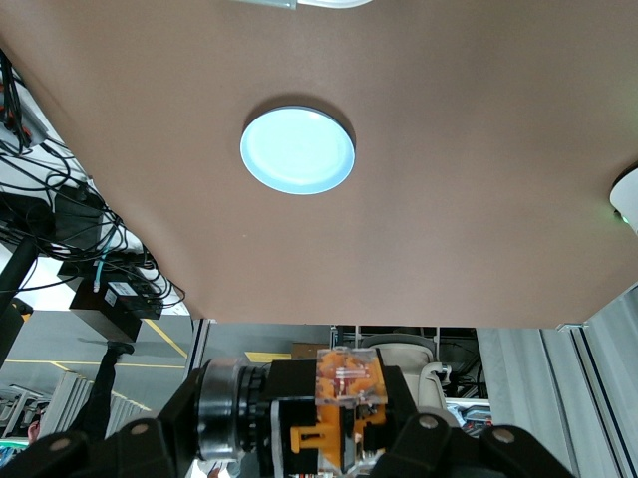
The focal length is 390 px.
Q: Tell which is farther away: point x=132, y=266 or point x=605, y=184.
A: point x=132, y=266
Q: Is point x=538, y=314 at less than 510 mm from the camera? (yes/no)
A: No
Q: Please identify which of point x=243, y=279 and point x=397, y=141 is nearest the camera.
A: point x=397, y=141
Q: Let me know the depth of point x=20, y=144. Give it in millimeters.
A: 597
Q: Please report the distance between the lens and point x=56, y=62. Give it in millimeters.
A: 531
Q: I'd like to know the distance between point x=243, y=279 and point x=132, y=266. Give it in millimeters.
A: 276
